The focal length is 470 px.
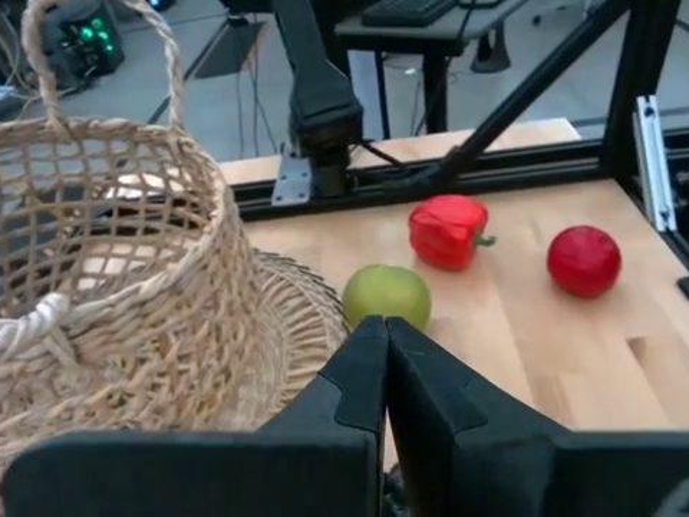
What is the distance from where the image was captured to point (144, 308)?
0.26 meters

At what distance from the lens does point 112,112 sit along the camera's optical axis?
3253 millimetres

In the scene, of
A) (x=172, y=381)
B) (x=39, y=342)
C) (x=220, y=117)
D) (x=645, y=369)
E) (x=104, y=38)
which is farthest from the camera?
(x=104, y=38)

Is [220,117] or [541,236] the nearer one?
[541,236]

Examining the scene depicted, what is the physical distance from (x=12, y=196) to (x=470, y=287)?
45.5 centimetres

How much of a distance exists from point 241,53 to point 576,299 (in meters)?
3.85

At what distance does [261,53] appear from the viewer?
12.368ft

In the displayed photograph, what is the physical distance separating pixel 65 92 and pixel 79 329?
4.25 metres

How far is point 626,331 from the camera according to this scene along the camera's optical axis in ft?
1.35

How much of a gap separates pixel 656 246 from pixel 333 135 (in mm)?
372

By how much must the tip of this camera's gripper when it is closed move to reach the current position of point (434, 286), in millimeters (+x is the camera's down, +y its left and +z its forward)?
(9, -85, 381)

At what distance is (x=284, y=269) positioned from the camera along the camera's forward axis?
0.54 metres

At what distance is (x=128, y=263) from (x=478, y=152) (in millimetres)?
435

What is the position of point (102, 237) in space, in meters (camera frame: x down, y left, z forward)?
(-0.023, 0.268, 0.511)

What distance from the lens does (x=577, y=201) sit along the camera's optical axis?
0.56 m

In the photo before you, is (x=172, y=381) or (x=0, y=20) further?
(x=0, y=20)

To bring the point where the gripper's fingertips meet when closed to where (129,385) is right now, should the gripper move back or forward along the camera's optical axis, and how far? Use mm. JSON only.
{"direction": "forward", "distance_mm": 157}

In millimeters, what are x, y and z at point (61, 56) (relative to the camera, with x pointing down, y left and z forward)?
(-1576, 2215, 3598)

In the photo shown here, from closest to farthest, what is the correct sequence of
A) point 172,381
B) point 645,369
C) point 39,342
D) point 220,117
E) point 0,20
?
1. point 39,342
2. point 172,381
3. point 645,369
4. point 220,117
5. point 0,20

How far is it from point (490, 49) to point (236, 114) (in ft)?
5.28

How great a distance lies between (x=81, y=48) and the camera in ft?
12.18

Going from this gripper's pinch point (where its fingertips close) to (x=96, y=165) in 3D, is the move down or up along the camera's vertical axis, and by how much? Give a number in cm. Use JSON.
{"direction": "up", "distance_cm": 11.2}

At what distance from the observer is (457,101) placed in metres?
2.60

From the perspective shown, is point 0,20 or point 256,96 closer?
point 256,96

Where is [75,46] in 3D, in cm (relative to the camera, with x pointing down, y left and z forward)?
(-169.3, 215.2, 368.4)

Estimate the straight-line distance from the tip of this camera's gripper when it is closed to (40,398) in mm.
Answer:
232

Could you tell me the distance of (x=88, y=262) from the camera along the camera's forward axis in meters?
0.53
